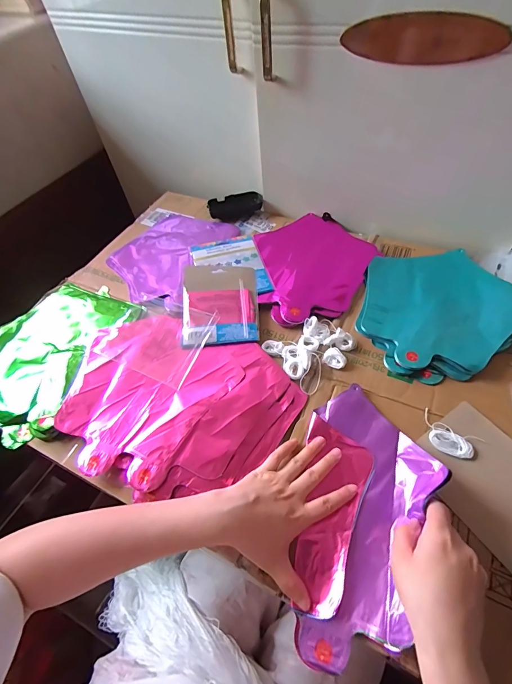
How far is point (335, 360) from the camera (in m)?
0.45
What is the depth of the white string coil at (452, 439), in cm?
38.7
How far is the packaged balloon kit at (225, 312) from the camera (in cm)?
51.3
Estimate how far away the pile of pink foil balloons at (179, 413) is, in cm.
43.3
